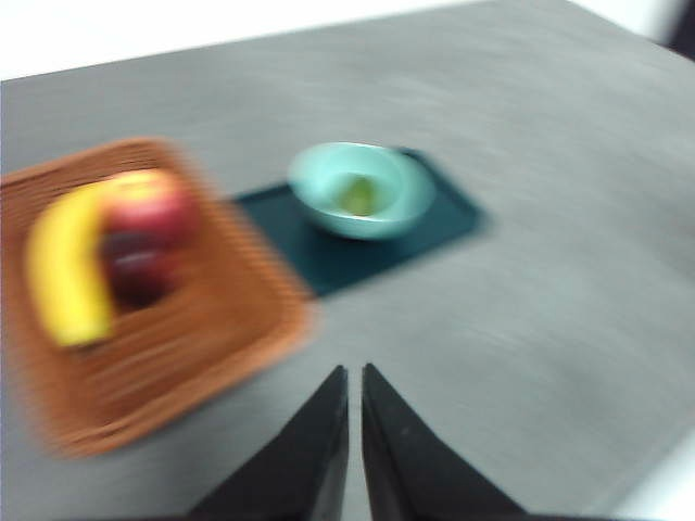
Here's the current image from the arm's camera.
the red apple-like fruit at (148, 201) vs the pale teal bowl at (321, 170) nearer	red apple-like fruit
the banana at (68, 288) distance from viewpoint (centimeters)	39.4
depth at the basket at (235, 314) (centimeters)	43.6
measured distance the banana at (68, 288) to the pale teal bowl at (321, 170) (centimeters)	25.9
